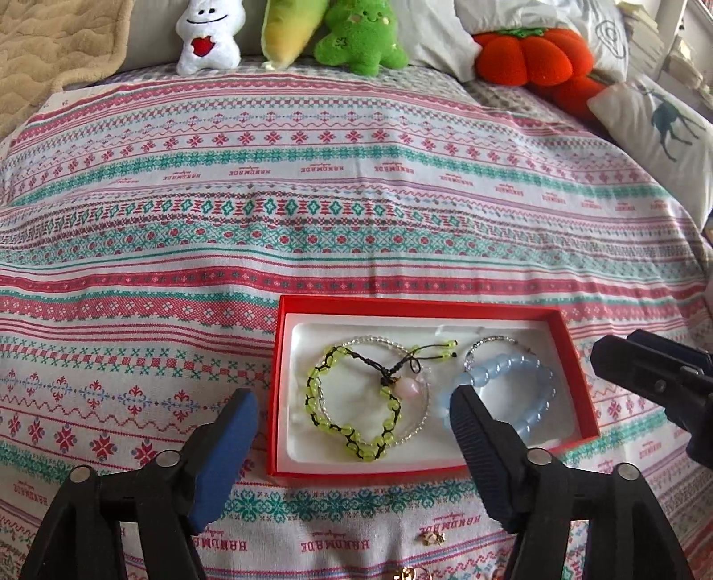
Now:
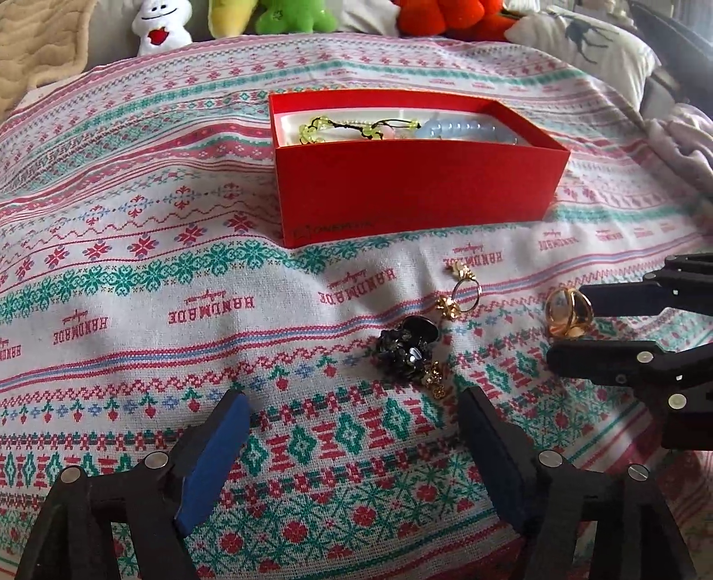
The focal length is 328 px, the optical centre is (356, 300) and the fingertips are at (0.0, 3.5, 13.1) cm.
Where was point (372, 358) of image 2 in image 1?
out of view
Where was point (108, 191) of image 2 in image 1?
[107, 346]
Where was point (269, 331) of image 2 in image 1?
[256, 573]
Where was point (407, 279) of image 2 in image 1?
[379, 547]
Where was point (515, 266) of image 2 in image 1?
[489, 524]
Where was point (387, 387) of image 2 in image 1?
out of view
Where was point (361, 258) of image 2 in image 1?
[344, 524]
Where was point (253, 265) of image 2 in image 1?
[247, 519]
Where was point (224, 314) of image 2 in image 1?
[222, 551]
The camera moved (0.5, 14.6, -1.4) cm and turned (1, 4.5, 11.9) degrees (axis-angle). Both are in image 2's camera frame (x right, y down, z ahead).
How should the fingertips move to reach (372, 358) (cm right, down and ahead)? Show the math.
In image 1: out of view, so can't triangulate
Depth ≈ 13.2 cm
Right of the camera = (x - centre x) * depth / focal length = (372 - 356) * 13.2 / 328 = 0.6 cm
Down from the camera = (y - centre y) * depth / focal length = (358 - 300) * 13.2 / 328 = 2.3 cm
From the fingertips = (right, down, depth) - fingertips = (0.6, 2.3, 13.2) - (0.0, 3.5, 13.1) = (0.6, -1.2, 0.1) cm
Would closing now pinch that exact spot? maybe
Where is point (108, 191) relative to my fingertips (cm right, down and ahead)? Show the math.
In image 1: (107, 346)
Lens distortion: too large to triangulate
Depth ≈ 17.0 cm
Right of the camera ≈ -17.3 cm
Down from the camera ≈ -7.6 cm
From the fingertips = (right, down, depth) - fingertips = (-17.3, -7.6, 17.0) - (0.0, 3.5, 13.1) = (-17.3, -11.1, 3.9) cm
Would closing now pinch that exact spot? no
